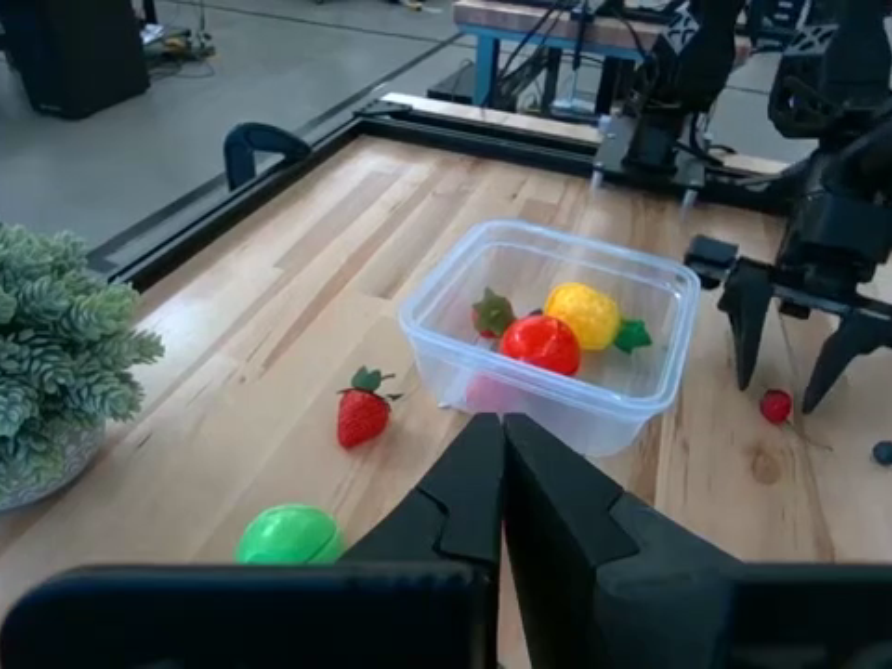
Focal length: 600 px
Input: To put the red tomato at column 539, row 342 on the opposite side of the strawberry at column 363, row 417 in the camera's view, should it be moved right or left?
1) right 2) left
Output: 2)
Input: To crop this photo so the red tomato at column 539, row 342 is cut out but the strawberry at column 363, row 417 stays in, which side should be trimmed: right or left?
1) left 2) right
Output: 2)
